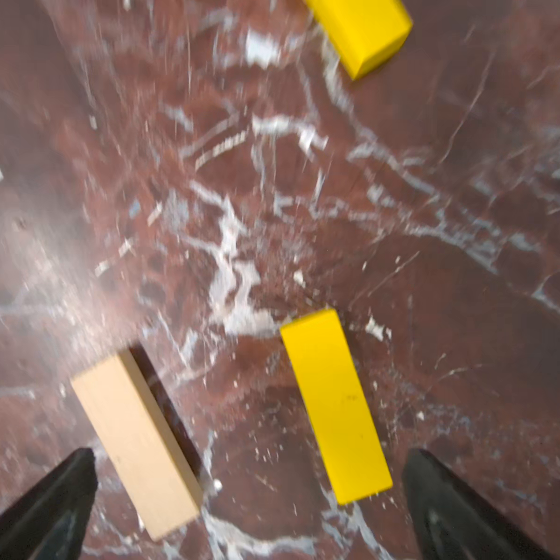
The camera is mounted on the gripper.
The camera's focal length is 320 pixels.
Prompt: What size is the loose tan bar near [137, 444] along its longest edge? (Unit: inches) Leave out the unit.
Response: 3.6

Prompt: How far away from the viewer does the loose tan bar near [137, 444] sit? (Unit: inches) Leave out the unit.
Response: 6.5

